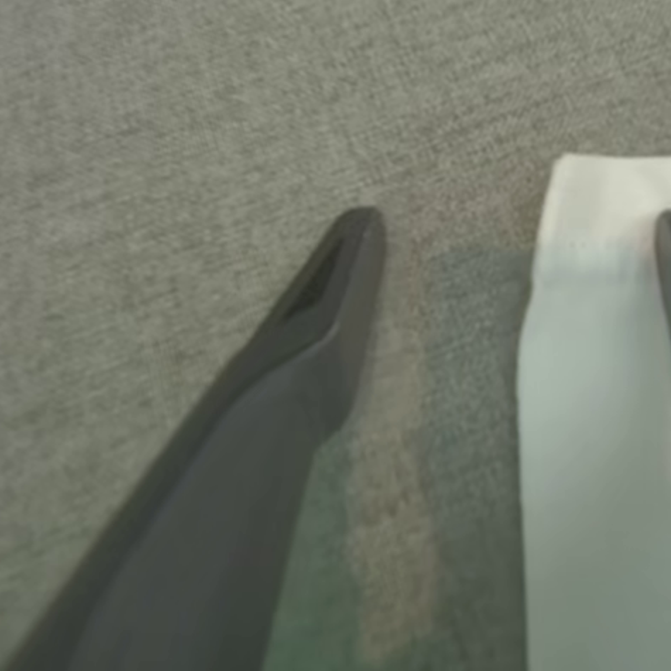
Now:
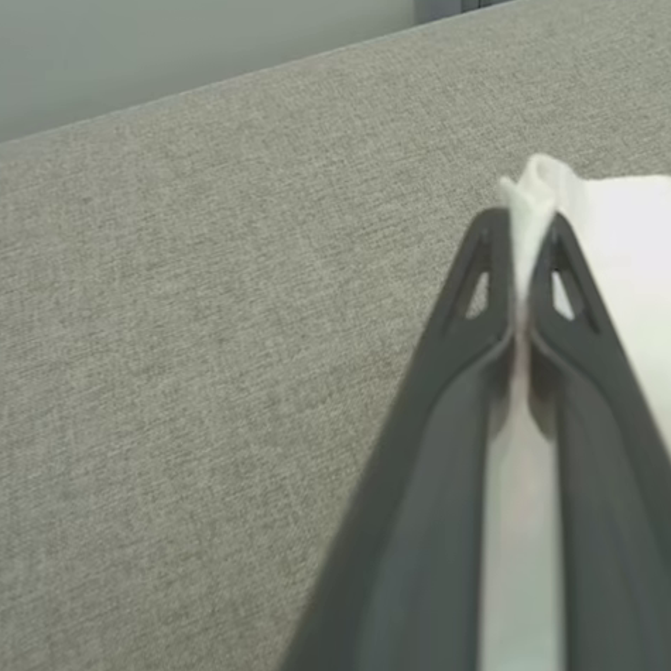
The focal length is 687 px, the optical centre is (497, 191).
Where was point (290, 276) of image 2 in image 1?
[308, 212]
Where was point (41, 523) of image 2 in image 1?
out of view
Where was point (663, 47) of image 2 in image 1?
out of view
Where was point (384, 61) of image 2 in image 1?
out of view
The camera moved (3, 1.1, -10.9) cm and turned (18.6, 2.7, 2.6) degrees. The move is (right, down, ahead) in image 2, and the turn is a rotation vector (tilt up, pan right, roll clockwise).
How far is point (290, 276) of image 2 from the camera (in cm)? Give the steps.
Same point in image 1: (308, 212)
Lens distortion: small
With the camera's turn undone = (308, 212) rotated by (-18.6, -2.7, -2.6) degrees = (265, 458)
Parallax in y = 458 − 276 = 182 px
Pixels from centre = 458 − 191 = 267 px
Depth = (focal length × move down − pixels from centre × move ahead) ÷ parallax = (687 × 1.1 − 267 × (-10.9)) ÷ 182 = (755.7 − (-2910.3)) ÷ 182 = 3666 ÷ 182 = 20.1 cm
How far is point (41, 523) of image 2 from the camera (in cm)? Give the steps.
Same point in image 1: out of view, so can't triangulate
Estimated depth ≈ 16.0 cm
